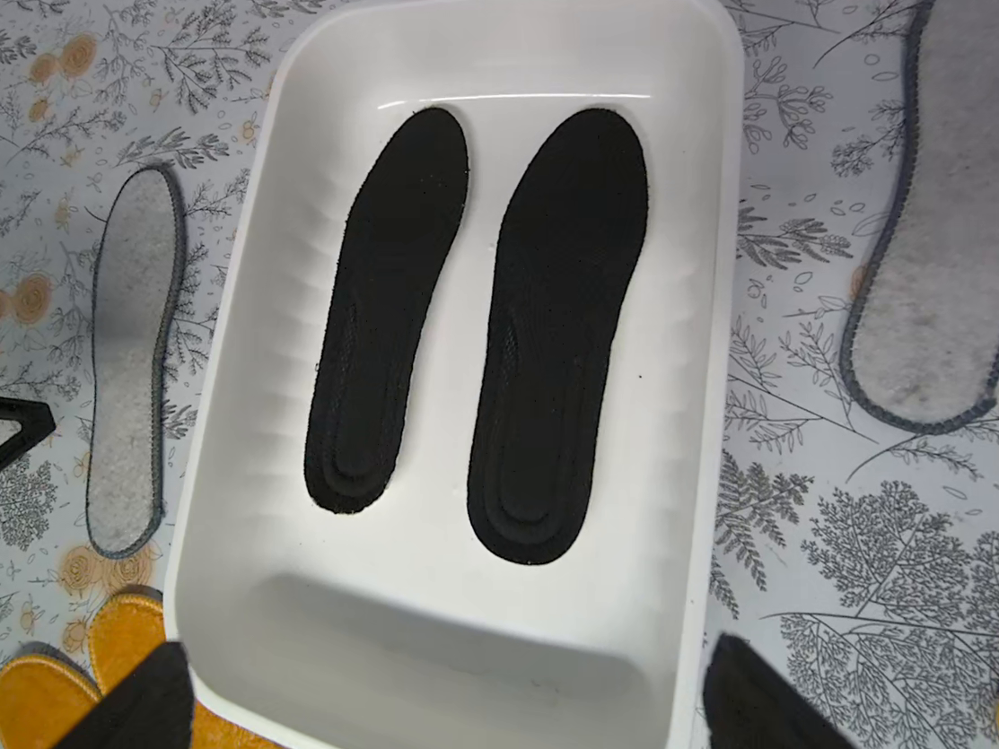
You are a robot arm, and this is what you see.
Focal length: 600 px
From the camera's viewpoint, should the grey felt insole at column 992, row 161 be moved right or left to close the sideways gap to the black insoles at column 395, row 311? Answer in JSON.
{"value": "left"}

To slide the black insoles at column 395, row 311 away from the grey felt insole at column 992, row 161, which way should I push it, right or left, from the camera's view? Answer in JSON.
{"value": "left"}

To move the white storage box at column 718, row 346 toward the frame edge it is already nearest, should the wrist yaw right or left? Answer in JSON.
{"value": "left"}

With y pointing up, when moving the mouse from the grey felt insole at column 992, row 161 to the black insoles at column 395, row 311, is the vertical offset positive or negative? Answer in JSON.
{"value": "negative"}

If a printer prints this photo starting from its bottom edge, which of the black insoles at column 395, row 311 or the grey felt insole at column 992, row 161 gets printed first? Answer in JSON.
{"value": "the black insoles"}

